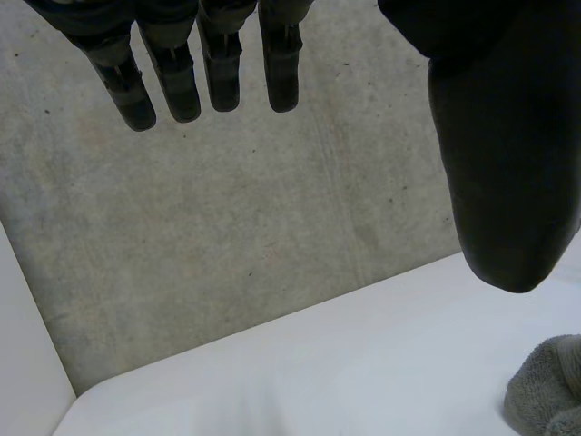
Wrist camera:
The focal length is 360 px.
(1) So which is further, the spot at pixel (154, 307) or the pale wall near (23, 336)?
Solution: The spot at pixel (154, 307)
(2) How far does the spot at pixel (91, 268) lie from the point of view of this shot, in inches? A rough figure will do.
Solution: ~24 inches
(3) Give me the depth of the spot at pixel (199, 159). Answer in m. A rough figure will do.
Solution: ~0.63 metres
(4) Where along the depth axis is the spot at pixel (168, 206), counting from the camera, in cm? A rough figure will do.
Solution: ~63 centimetres
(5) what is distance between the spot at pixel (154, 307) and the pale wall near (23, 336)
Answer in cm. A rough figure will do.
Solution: ~19 centimetres
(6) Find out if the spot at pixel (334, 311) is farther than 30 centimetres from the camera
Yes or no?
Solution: Yes
